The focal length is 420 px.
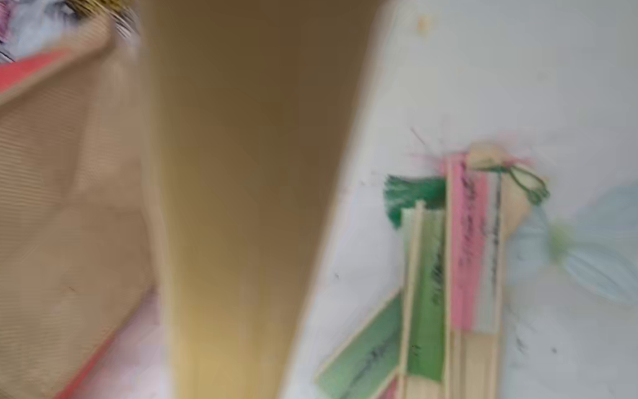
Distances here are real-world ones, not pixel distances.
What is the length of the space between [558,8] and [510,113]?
0.105 m

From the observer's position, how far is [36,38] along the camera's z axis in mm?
486

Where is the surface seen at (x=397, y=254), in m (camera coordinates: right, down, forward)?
(0.056, 0.042, 0.346)

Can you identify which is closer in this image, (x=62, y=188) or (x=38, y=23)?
(x=62, y=188)

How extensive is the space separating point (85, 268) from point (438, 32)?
378 millimetres

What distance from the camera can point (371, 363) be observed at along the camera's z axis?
305 millimetres

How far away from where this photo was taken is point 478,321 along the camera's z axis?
302 mm

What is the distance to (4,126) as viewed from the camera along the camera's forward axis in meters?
0.213

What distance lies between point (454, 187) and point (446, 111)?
0.277 ft

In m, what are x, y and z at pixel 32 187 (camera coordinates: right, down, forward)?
(-0.179, -0.009, 0.230)

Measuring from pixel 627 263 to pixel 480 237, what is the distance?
0.263 feet

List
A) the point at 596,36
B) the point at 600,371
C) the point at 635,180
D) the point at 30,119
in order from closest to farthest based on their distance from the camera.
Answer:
1. the point at 30,119
2. the point at 600,371
3. the point at 635,180
4. the point at 596,36

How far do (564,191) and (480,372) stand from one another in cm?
13.6

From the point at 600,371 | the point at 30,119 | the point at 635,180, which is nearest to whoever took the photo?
the point at 30,119

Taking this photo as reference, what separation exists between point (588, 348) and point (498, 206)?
99mm

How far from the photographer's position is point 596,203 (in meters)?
0.338

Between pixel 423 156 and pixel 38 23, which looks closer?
pixel 423 156

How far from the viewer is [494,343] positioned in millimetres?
298

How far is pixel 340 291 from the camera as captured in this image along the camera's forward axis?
0.338m

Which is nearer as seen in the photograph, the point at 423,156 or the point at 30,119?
the point at 30,119

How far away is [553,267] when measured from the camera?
322mm

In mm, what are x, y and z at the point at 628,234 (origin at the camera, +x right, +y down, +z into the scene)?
(188, 24, 324)

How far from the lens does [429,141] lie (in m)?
0.393
